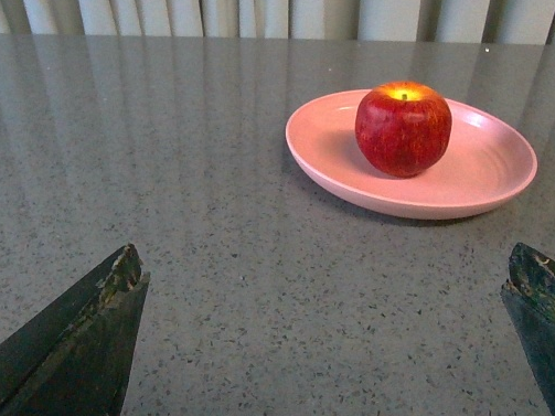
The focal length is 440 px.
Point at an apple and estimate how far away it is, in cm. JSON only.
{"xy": [404, 117], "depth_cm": 30.8}
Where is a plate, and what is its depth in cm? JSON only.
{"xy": [488, 164], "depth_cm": 35.7}
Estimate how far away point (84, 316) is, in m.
0.07
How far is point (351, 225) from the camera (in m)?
0.30
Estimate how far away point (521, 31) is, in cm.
70.5
